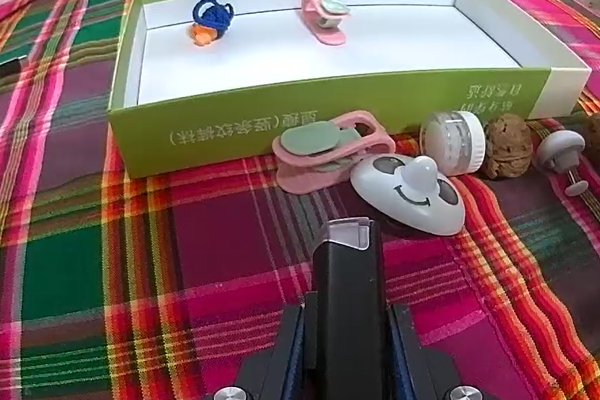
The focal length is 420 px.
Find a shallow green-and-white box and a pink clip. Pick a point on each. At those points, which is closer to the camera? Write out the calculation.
Shallow green-and-white box: pixel (433, 38), depth ≈ 25.7 cm
Pink clip: pixel (298, 176), depth ≈ 15.7 cm
Compare the depths: 15.7 < 25.7
Closer to the camera: pink clip
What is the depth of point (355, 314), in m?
0.105
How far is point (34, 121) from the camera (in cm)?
17.6
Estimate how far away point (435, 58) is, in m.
0.240
